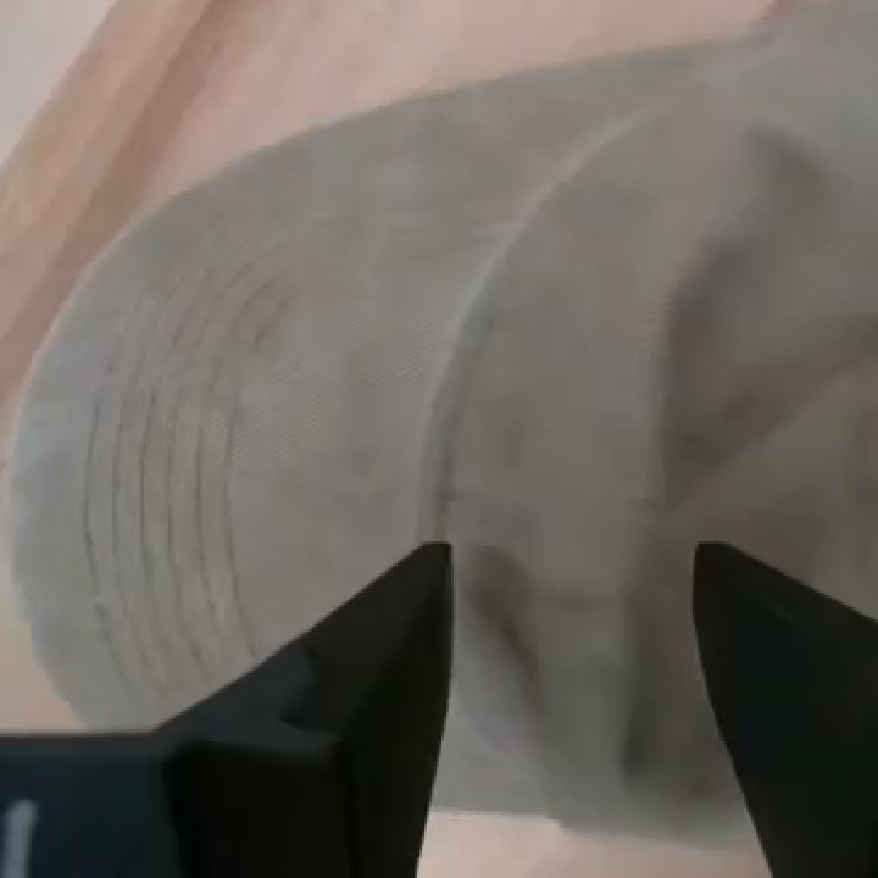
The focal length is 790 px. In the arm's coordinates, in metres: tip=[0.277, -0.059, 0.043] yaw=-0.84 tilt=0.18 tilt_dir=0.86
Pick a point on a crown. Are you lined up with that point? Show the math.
Crown: pixel (696, 342)
Going straight down, the gripper lands at: (570, 531)
Gap right in the image ≈ 0.022 m
Gap up in the image ≈ 0.032 m
Image right, in the arm's axes = (cos(yaw), sin(yaw)) = (cos(-0.84), sin(-0.84)) = (0.667, -0.745)
Image up, in the arm's axes = (-sin(yaw), cos(yaw)) = (0.745, 0.667)
Move = gap right · image right + gap up · image up = 0.022 · (0.667, -0.745) + 0.032 · (0.745, 0.667) = (0.039, 0.005) m
New position = tip + move = (0.277, -0.059) + (0.039, 0.005) = (0.316, -0.054) m
Distance to move = √(0.039² + 0.005²) = 0.039 m
Lined up (within 0.02 m)? 0.039 ≥ 0.02, so no
